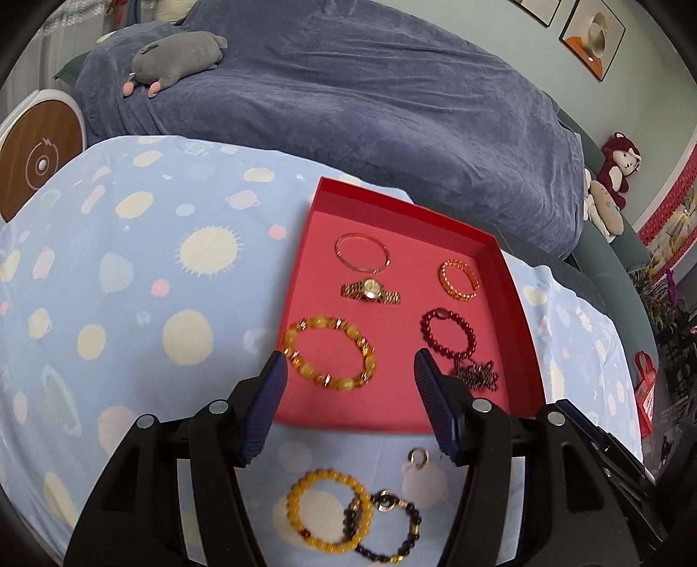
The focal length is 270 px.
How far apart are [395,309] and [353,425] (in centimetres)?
12.1

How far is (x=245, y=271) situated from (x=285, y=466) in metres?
0.171

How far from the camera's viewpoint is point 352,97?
2.681ft

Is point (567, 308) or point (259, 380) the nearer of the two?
point (259, 380)

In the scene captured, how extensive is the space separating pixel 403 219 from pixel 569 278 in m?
0.469

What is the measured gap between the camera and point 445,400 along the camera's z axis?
81 mm

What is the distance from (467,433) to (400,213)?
0.897ft

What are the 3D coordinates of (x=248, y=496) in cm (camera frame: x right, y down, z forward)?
(-6.8, 14.4, 12.9)

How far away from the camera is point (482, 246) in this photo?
33.6 cm

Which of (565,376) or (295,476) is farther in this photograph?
(565,376)

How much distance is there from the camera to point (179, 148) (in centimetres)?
32.4

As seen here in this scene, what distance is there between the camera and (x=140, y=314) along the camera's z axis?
0.176m

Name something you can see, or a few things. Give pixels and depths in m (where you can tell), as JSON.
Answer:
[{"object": "small gold ring", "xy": [418, 458]}, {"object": "shallow red cardboard tray", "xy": [514, 305], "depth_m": 0.262}, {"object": "yellow bead bracelet", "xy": [330, 510]}, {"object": "dark bead bracelet", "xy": [392, 534]}]

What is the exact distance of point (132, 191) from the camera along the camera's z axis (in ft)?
0.815

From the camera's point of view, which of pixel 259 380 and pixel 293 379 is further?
pixel 293 379

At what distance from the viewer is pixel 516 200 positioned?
2.750ft

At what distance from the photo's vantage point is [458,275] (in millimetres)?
322

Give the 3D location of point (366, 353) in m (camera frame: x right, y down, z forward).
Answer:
(0.015, 0.059, 0.220)
